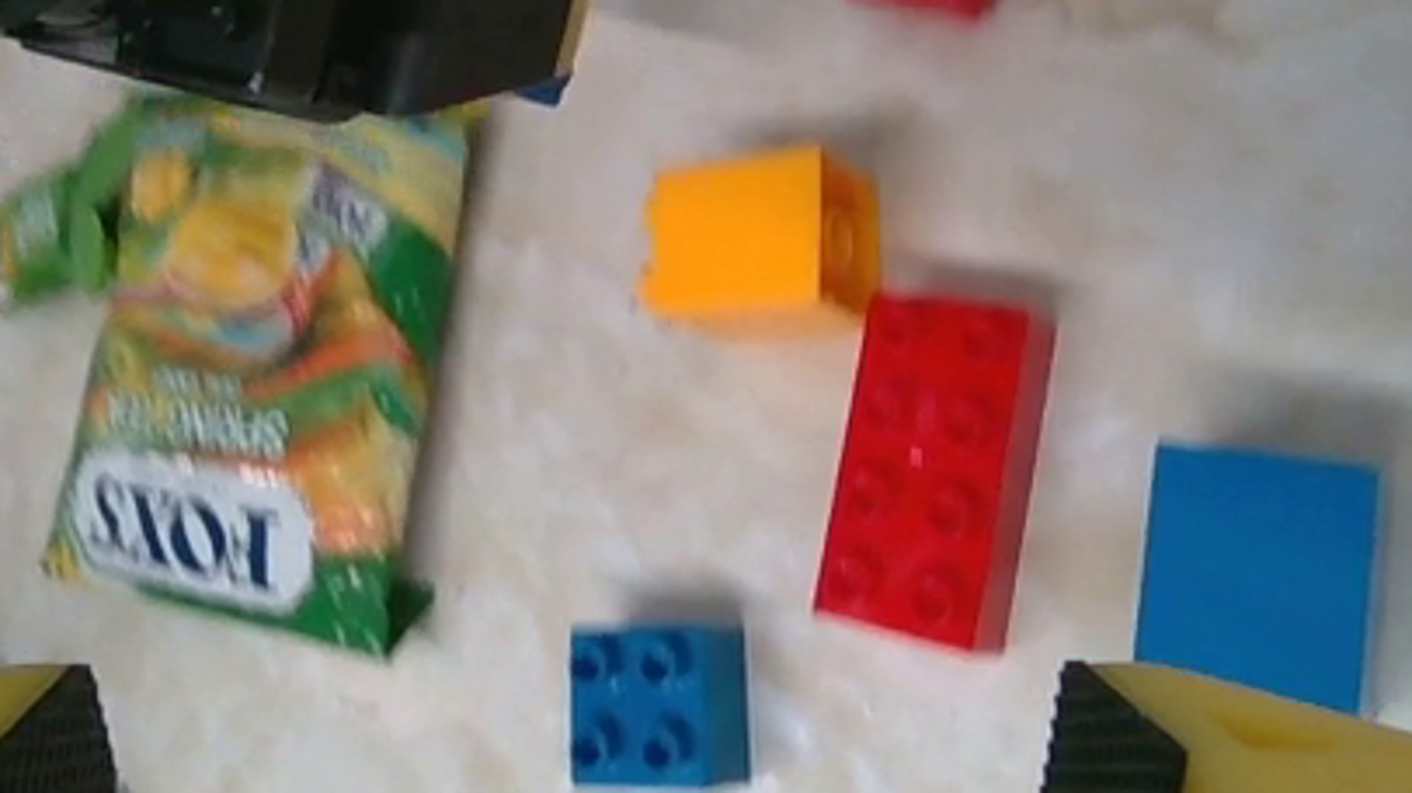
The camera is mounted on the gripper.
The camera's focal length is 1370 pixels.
**If a crop box centered on the green snack packet at pixel (252,419) were slid until it was centered on the blue brick at pixel (1257,593), would it slide left or right?**
right

**If you read the image row by row starting at the top edge, which of the blue brick at pixel (1257,593) or the long red lego at pixel (947,394) comes up first?**
the long red lego

**Pulling a string tight with the green snack packet at pixel (252,419) as the anchor and the blue brick at pixel (1257,593) as the far end, which way does it stretch in the image, left or right?**
right

**Under the rule 'ignore the green snack packet at pixel (252,419) unless it is the farther of it and the blue brick at pixel (1257,593) from the lens', is the green snack packet at pixel (252,419) ignored?**
no

